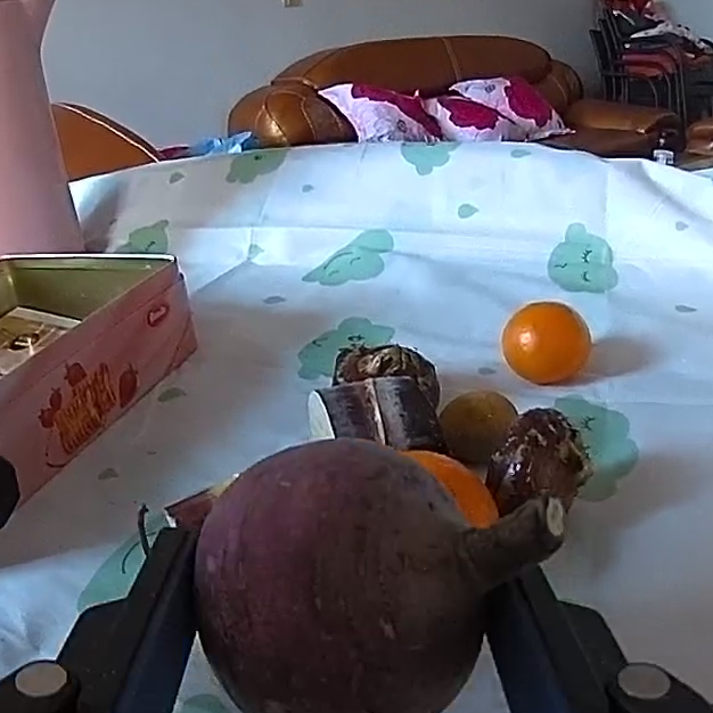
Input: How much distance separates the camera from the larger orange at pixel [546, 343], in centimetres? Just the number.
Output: 28.6
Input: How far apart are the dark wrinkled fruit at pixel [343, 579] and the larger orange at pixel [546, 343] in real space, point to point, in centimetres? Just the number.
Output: 21.5
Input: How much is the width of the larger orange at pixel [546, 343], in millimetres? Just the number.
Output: 38
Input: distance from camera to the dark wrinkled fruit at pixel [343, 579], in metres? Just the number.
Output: 0.093
